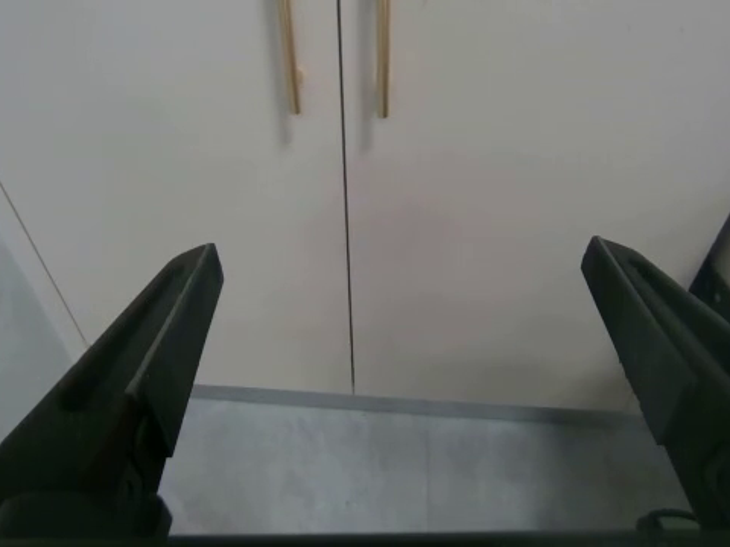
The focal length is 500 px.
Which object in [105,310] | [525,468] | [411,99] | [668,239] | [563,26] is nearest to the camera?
[563,26]

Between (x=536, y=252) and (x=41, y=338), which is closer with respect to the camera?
(x=536, y=252)

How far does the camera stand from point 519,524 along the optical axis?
2.263 feet

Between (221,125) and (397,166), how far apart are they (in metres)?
0.179

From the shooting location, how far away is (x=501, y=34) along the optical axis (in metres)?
0.407

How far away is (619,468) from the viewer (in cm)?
74.7

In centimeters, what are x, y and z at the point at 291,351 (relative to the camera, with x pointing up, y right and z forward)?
(-10.9, -10.4, 68.1)

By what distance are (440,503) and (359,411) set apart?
0.645 feet

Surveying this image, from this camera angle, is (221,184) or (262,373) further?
(262,373)

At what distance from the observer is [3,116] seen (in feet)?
1.636

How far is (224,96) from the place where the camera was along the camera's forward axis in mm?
463

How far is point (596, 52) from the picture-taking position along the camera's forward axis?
410 mm

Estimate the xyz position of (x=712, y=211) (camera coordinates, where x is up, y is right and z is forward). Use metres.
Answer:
(0.064, 0.357, 0.493)

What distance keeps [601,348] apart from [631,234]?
179 mm

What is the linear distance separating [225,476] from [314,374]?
0.220 meters

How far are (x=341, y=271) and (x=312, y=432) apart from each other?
0.345m

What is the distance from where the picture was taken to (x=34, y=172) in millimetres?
536

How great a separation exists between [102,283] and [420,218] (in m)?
0.421

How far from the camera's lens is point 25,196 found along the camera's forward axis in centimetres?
55.9

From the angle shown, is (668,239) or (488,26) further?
(668,239)

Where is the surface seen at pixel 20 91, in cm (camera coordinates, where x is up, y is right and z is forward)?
(18.1, -34.3, 48.0)

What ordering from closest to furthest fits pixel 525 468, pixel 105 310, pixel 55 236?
pixel 55 236 < pixel 105 310 < pixel 525 468

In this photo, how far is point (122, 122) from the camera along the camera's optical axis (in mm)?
489
